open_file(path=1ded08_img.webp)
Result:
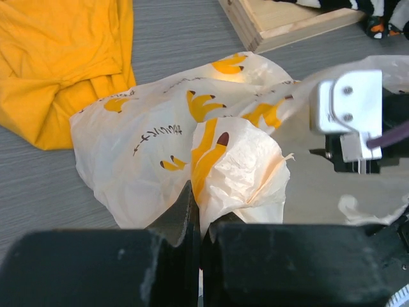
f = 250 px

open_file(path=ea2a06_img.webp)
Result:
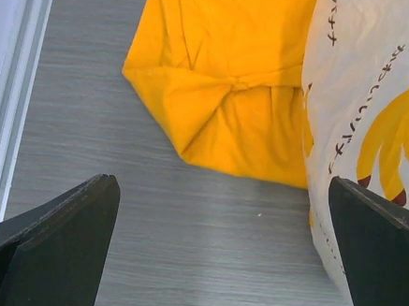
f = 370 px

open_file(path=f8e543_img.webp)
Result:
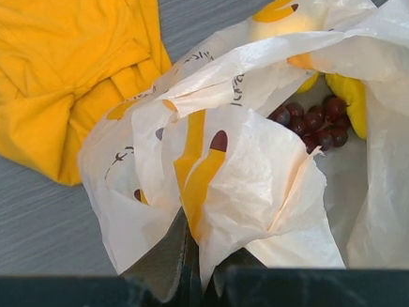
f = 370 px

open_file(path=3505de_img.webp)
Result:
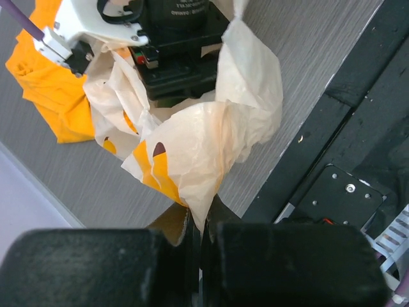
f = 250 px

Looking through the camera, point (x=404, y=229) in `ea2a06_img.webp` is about nine centimetres away.
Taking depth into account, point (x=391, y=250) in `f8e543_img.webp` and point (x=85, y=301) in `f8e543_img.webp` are thirty-two centimetres apart.
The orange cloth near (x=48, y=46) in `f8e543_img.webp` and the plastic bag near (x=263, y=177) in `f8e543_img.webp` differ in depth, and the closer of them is the plastic bag.
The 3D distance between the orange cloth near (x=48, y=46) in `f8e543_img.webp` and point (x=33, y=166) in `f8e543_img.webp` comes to fourteen centimetres.
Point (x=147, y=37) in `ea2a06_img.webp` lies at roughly forty-three centimetres from the camera.
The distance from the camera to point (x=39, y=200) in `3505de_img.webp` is fifty-five centimetres.
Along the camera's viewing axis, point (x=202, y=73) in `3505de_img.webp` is twenty-four centimetres out.
